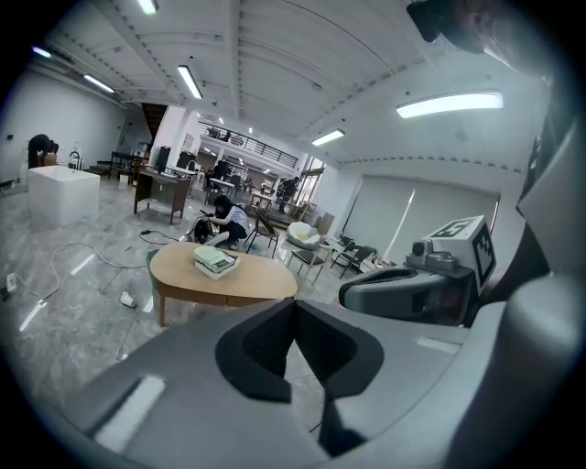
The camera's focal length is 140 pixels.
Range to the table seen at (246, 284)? ~83.4 cm
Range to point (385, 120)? ~171.1 cm
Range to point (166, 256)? ~70.0 cm
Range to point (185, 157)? ~345.5 cm
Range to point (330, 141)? ~343.2 cm
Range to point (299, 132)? ~356.1 cm
